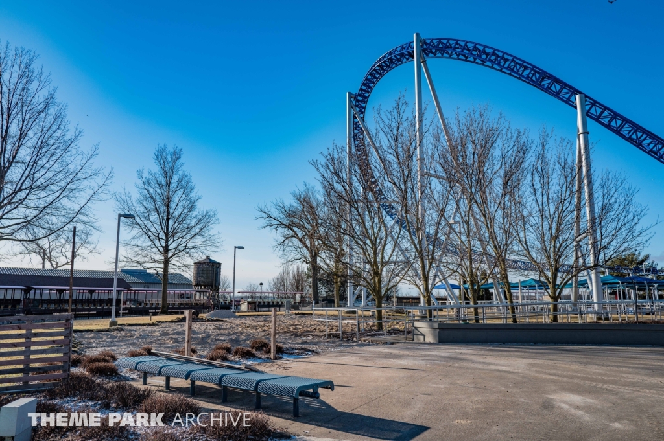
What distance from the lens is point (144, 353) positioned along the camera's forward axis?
32.2 feet

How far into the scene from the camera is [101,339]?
52.9 ft

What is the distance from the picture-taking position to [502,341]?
14.4 meters

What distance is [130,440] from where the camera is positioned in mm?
4883

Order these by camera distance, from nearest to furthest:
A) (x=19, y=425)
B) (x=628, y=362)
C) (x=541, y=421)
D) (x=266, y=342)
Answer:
(x=19, y=425) < (x=541, y=421) < (x=628, y=362) < (x=266, y=342)

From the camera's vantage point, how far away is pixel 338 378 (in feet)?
27.7

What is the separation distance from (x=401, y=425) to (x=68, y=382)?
18.8 ft

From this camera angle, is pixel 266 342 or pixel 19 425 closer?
pixel 19 425

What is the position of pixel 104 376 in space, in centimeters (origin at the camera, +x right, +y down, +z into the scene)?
(-444, 304, 869)

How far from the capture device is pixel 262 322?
23.9 metres

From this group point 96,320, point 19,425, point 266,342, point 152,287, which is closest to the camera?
point 19,425

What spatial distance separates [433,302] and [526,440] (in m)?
20.1

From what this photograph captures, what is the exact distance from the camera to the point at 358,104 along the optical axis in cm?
3312

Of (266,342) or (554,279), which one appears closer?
(266,342)

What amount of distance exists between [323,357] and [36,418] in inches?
272

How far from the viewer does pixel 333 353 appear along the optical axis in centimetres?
1226

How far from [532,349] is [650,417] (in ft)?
23.9

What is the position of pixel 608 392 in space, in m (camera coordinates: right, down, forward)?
(4.35, 2.70, 7.02)

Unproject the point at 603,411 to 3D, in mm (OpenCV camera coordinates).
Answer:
(3600, 2537, 5922)

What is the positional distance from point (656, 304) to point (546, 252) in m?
3.96

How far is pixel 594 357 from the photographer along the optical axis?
35.1ft

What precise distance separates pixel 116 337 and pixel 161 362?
35.2ft

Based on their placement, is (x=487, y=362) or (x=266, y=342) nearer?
(x=487, y=362)
